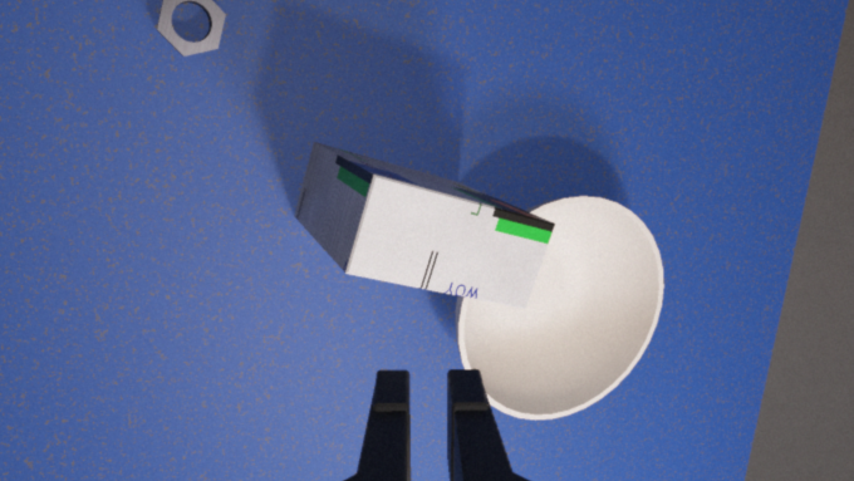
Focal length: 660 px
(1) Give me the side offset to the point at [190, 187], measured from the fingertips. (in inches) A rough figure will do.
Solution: Left: 4 inches.
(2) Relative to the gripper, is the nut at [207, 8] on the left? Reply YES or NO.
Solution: YES.
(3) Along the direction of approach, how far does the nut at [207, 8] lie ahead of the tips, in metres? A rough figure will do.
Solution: Approximately 0.17 metres.
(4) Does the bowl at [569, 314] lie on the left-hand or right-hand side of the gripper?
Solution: Right.
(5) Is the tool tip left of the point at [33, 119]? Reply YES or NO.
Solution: NO.
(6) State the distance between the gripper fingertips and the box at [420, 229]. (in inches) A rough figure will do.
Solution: Approximately 5 inches.
